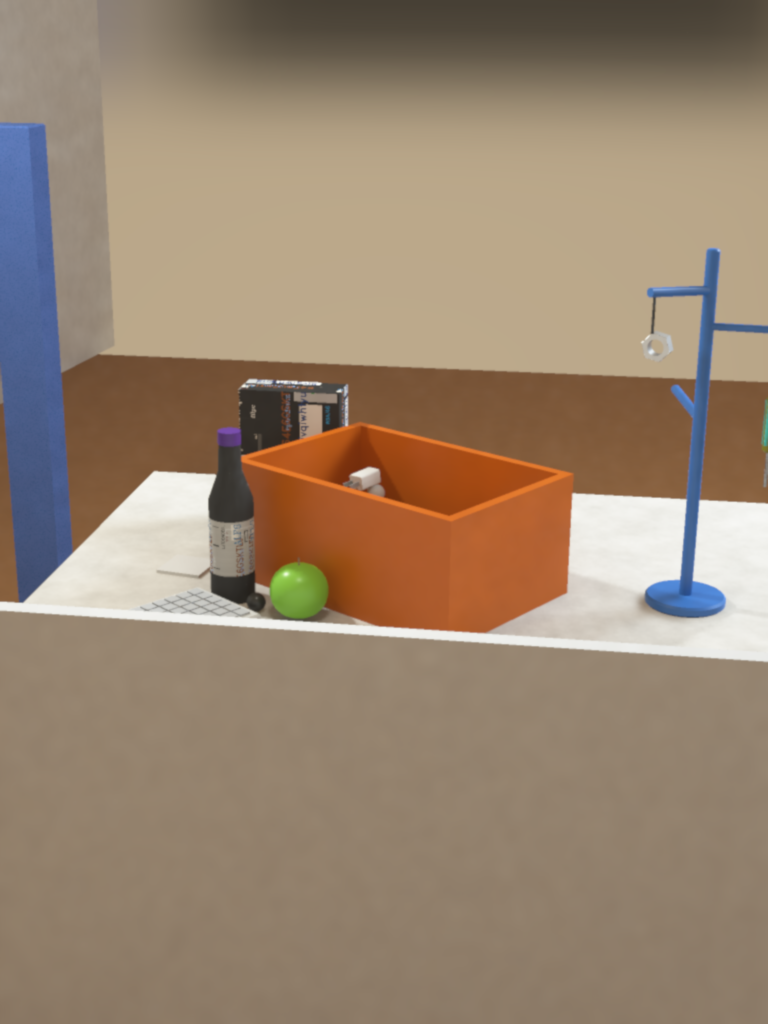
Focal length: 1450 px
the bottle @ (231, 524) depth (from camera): 1.89 meters.
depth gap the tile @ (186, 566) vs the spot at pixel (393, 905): 0.63 meters.
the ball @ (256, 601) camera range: 1.89 meters.
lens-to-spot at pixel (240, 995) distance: 1.48 meters.
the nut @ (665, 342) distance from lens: 1.77 meters.
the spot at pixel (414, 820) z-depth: 1.38 meters.
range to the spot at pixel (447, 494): 2.06 meters.
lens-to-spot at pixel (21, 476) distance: 3.42 meters.
